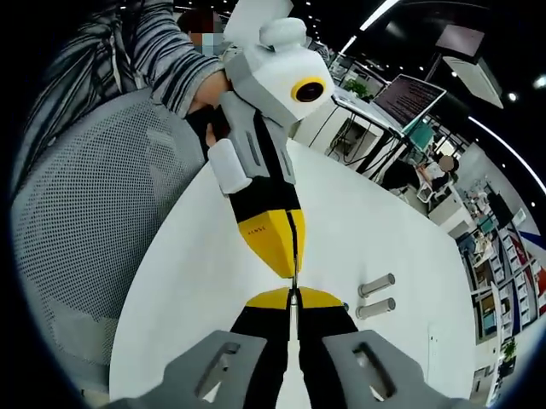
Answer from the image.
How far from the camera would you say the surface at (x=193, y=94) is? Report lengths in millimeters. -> 116
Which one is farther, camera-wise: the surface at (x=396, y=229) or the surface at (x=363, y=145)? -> surface at (x=363, y=145)
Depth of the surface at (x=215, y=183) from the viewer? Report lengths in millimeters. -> 285
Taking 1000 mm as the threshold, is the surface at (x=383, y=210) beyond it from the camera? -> no
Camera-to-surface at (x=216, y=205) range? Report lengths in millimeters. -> 260
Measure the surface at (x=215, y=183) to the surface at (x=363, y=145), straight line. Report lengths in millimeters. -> 2087
